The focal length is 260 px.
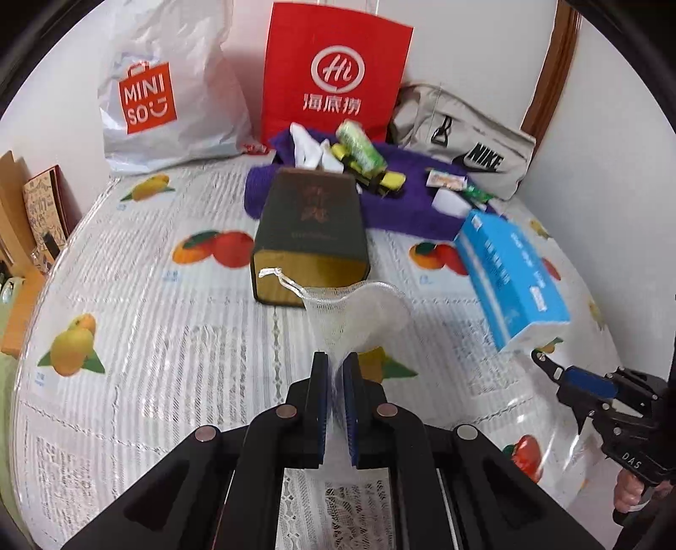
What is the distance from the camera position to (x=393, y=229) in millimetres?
290

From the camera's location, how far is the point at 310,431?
7.0 centimetres

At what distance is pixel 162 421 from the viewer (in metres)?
0.13

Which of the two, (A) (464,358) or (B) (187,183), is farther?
(B) (187,183)

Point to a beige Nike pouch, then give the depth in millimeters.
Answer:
(469, 143), 380 millimeters

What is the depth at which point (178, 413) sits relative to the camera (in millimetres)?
137

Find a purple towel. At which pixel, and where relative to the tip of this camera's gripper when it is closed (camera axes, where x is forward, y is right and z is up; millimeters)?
(405,207), offset (138, 79, 130)

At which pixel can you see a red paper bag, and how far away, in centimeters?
[333,76], 30.3 centimeters

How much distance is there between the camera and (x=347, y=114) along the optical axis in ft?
1.20

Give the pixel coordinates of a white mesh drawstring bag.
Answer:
[357, 315]

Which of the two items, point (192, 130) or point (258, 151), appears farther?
point (258, 151)

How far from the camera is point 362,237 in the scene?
7.06 inches

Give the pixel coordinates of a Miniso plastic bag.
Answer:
[168, 93]

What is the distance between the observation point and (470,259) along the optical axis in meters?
0.27

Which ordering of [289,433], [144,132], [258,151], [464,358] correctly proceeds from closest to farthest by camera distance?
[289,433], [464,358], [144,132], [258,151]

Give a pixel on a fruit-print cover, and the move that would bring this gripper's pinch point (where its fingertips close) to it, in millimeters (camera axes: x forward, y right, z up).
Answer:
(148, 338), offset (32, -144, 0)

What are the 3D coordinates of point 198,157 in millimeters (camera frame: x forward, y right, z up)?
(310, -202, 204)

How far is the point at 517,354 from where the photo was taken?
8.46 inches

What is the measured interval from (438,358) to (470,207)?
0.736ft

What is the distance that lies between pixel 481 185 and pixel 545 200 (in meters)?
0.33

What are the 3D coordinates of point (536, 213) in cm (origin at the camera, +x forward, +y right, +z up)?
(58.0, 61.3, 24.2)

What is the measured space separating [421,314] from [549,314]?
0.13 m

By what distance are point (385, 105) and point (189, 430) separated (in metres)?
0.51
